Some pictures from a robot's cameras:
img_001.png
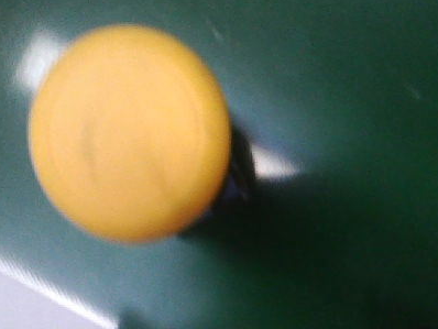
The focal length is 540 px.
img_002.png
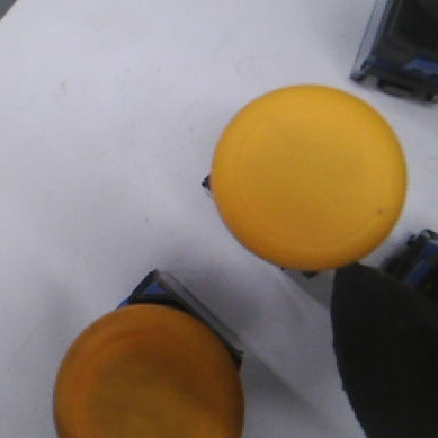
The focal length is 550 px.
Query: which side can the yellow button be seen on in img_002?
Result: right
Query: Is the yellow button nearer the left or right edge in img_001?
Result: left
